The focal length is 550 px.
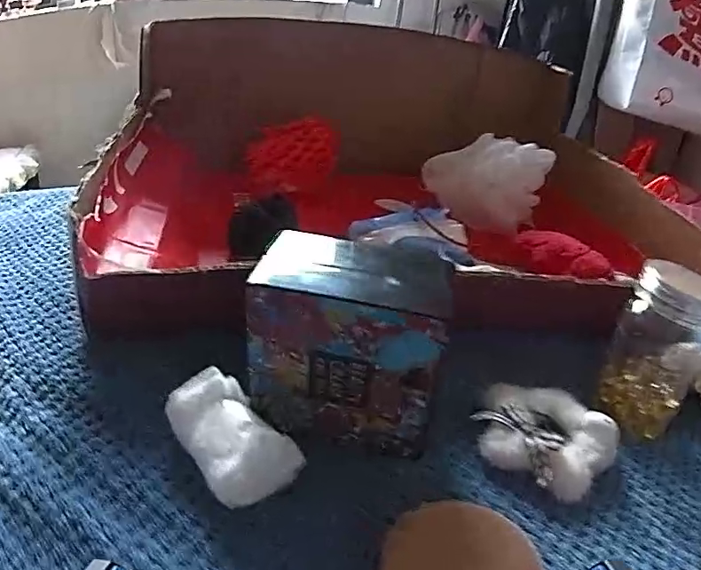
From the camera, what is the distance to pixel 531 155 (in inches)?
15.34

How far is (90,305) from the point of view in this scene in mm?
218

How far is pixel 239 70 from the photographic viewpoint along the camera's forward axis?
0.425 metres

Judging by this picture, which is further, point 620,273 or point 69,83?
point 69,83

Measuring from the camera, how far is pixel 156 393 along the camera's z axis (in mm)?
208

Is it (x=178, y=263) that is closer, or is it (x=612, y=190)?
(x=178, y=263)

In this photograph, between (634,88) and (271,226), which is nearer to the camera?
(271,226)

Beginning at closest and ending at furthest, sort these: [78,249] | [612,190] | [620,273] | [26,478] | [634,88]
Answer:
[26,478]
[78,249]
[620,273]
[612,190]
[634,88]

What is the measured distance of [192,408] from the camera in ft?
0.591

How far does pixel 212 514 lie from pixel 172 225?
0.209 meters

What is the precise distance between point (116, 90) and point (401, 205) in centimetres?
162.4

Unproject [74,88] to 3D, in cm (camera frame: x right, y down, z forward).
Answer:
(-93.6, -73.1, 164.2)

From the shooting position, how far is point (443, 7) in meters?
1.692

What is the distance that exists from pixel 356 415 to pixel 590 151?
13.38 inches

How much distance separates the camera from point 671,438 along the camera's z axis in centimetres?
22.9

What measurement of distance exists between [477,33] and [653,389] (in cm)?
174.2

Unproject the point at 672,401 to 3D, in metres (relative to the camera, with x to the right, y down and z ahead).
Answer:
(0.153, 0.048, 0.222)

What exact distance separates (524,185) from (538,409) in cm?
21.7

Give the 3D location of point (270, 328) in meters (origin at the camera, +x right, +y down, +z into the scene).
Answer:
(-0.027, 0.014, 0.180)

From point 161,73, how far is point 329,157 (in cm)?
16.1

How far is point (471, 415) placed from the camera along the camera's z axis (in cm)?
22.2

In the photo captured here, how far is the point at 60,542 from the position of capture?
140 millimetres

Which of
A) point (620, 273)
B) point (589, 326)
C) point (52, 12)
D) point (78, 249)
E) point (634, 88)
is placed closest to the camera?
point (78, 249)
